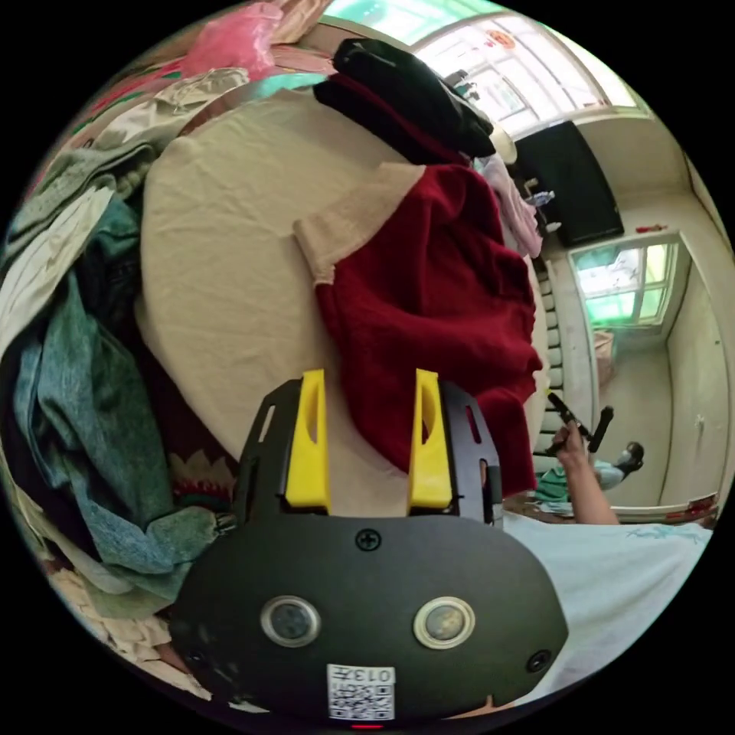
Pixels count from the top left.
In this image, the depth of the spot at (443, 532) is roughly 5 cm.
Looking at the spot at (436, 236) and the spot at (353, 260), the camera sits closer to the spot at (353, 260).
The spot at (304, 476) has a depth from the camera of 7 cm.
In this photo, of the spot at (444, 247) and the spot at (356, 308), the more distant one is the spot at (444, 247).
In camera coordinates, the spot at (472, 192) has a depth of 24 cm.
